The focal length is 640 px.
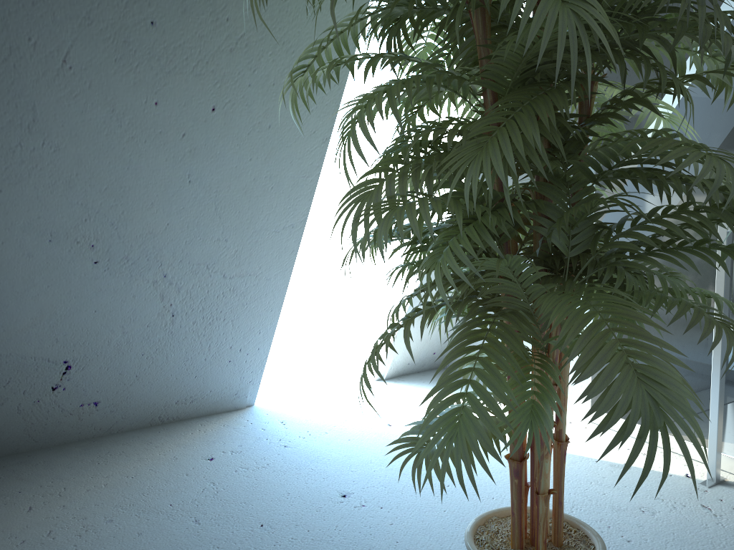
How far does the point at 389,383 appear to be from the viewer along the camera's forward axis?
129 inches

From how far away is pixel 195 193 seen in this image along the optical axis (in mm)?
2012

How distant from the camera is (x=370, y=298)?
328 cm

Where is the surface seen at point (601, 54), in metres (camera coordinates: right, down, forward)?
(0.40, -0.38, 1.08)

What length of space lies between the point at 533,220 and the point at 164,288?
1452 mm

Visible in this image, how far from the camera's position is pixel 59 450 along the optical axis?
2518 mm

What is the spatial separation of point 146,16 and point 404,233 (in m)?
0.86

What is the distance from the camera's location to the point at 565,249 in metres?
1.12

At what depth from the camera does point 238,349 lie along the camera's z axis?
2.65 m

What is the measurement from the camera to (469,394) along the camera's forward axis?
3.39 feet

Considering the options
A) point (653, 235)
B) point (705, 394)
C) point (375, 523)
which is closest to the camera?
point (653, 235)

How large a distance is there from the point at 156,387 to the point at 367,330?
115 centimetres

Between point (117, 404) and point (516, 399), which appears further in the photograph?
point (117, 404)

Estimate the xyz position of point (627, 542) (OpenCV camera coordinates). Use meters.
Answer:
(0.72, 0.74, 1.76)

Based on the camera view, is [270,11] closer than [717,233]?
No

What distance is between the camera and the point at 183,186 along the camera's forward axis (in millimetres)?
1975

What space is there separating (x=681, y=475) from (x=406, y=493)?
942 millimetres

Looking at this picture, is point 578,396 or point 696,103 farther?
point 578,396

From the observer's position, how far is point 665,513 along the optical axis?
1.91m

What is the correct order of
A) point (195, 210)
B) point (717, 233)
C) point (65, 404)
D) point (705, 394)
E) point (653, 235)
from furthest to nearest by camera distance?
point (65, 404) → point (705, 394) → point (195, 210) → point (653, 235) → point (717, 233)

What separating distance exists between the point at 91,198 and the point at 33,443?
1.20 m

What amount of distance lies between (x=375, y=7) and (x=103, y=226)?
1211mm

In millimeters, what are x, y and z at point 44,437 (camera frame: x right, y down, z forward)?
(-1266, 638, 2499)
